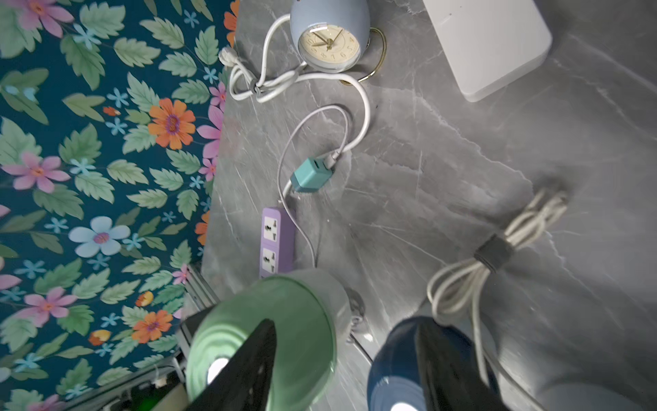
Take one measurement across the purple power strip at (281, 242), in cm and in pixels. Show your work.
Real span: about 5.8 cm
Opposite edges: (260, 241), (294, 243)
Apparent span = sqrt((294 - 260)^2 + (243 - 241)^2) = 34 px
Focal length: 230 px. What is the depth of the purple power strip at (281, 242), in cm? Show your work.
Distance from the camera = focal length * real span / apparent span = 230 * 5.8 / 34 = 39.2 cm
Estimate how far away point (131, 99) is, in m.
0.470
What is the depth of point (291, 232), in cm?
37.7
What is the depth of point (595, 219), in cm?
17.4
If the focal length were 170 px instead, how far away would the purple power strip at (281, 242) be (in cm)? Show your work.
Distance from the camera = focal length * real span / apparent span = 170 * 5.8 / 34 = 29.0 cm
